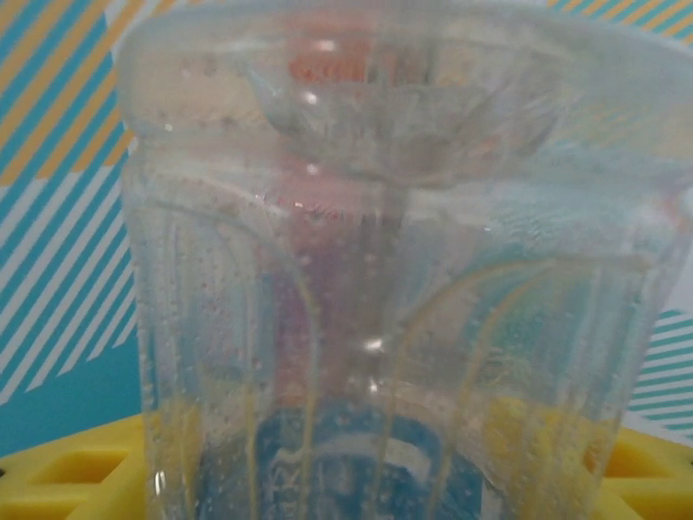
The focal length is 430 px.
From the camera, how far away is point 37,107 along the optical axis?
0.461 ft

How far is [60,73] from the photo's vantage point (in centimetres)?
14.2

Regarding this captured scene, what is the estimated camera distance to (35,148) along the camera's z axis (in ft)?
0.473

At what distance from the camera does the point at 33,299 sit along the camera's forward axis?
16.2cm

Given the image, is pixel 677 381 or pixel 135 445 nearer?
pixel 135 445

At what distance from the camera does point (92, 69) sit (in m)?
0.150

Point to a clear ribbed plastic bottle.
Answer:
(379, 271)

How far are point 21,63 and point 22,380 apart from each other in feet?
0.393

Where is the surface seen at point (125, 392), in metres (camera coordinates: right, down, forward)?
(-0.110, 0.067, 0.215)

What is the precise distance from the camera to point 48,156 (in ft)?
0.486

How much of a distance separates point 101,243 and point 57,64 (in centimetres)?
6.8

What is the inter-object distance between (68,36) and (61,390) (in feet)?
0.470

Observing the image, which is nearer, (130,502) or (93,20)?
(130,502)

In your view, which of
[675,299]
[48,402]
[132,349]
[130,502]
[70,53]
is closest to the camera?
[130,502]

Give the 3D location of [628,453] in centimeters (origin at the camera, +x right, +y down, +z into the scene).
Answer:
(4.6, 3.1, 6.7)

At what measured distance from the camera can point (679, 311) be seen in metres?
0.262

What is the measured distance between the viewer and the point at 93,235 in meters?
0.172

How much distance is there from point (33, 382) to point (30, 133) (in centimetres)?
10.1
